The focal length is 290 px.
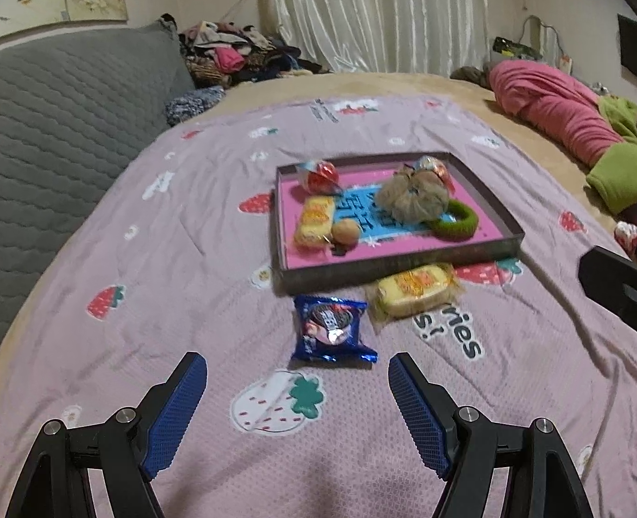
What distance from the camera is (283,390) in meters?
0.212

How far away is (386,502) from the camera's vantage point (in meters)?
0.138

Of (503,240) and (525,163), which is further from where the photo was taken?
(525,163)

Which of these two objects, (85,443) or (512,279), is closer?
(85,443)

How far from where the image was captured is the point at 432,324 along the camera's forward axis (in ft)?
0.817

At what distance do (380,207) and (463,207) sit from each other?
117mm

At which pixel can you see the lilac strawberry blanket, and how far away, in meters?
[212,426], 0.187 meters

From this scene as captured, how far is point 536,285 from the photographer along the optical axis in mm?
263

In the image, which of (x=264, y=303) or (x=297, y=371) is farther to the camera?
(x=264, y=303)

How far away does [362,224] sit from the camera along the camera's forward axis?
364mm

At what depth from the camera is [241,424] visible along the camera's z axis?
0.189 metres

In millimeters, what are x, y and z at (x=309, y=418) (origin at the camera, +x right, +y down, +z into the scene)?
(-6, 121, 194)

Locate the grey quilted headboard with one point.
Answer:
(27, 148)

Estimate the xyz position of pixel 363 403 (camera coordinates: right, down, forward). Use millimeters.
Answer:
(36, 112, 200)

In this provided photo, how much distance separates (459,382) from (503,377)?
0.043 metres

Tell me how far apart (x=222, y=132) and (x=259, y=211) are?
0.404m

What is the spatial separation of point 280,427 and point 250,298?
0.140 meters

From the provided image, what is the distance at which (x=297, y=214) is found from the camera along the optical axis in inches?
15.32

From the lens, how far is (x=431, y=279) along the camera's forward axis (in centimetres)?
26.6
